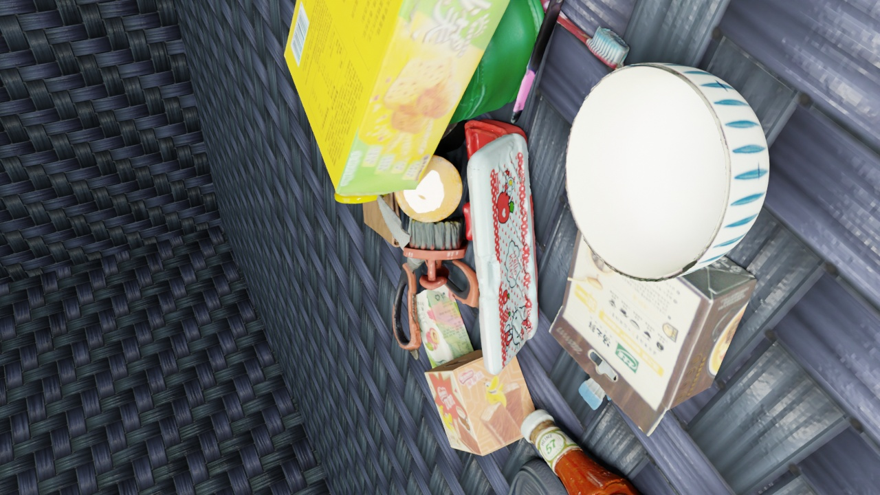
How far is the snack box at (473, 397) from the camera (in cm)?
70.4
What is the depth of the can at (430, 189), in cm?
59.9
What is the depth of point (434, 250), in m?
0.60
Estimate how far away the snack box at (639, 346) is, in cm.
43.2
